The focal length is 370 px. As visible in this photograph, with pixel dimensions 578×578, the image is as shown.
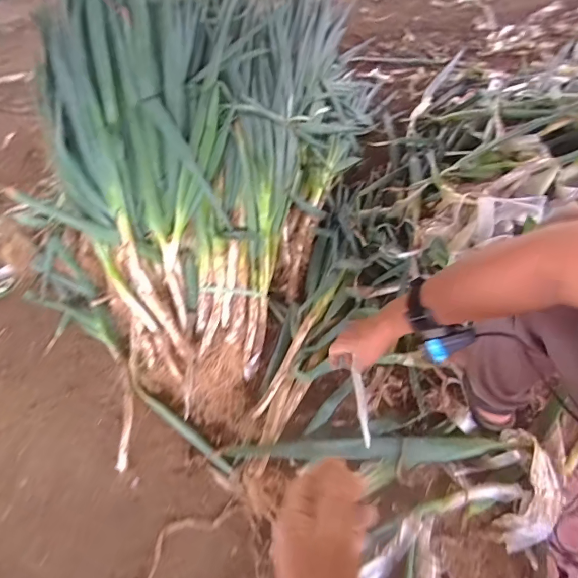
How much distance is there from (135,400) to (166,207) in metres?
0.439

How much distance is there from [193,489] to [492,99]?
4.193 ft

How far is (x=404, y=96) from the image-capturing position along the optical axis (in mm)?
1280

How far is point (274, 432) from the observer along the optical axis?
76.3 cm

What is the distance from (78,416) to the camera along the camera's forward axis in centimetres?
88.4

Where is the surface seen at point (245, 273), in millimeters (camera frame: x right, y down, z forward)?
(-97, -37, 829)

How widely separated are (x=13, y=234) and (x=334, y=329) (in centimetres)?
97.8

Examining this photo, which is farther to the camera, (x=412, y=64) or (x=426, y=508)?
(x=412, y=64)

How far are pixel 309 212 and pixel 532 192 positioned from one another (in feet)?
1.649

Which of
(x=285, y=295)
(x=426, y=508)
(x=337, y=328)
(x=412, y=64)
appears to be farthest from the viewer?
(x=412, y=64)

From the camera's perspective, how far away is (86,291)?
1.017m

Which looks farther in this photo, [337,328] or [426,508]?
[337,328]

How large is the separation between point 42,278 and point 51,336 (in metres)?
0.169

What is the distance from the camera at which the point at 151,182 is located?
0.757 meters

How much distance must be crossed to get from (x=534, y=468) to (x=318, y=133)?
2.879 feet

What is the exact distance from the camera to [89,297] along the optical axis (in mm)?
1015

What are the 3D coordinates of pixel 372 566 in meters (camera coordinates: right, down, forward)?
(0.137, 0.448, 0.645)

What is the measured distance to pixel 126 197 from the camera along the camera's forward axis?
29.91 inches

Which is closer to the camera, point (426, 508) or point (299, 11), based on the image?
point (426, 508)

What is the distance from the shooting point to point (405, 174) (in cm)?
105.4

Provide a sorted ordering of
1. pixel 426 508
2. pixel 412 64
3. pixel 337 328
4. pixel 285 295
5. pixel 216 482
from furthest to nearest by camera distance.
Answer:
pixel 412 64, pixel 285 295, pixel 337 328, pixel 216 482, pixel 426 508

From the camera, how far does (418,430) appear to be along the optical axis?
73.7cm

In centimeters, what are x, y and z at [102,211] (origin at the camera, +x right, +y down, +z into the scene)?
(-40.2, -17.0, 79.0)
